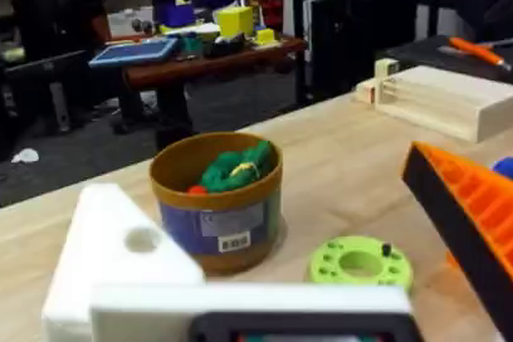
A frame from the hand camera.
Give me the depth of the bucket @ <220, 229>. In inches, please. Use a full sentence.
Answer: From the lens, the bucket @ <220, 229> is about 16.8 in away.
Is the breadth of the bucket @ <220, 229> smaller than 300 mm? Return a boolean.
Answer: True
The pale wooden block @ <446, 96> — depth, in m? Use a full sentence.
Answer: The pale wooden block @ <446, 96> appears at a camera distance of 0.685 m.
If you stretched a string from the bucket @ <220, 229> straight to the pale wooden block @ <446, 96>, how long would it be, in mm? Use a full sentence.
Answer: A string stretched from the bucket @ <220, 229> to the pale wooden block @ <446, 96> would measure 457 mm.
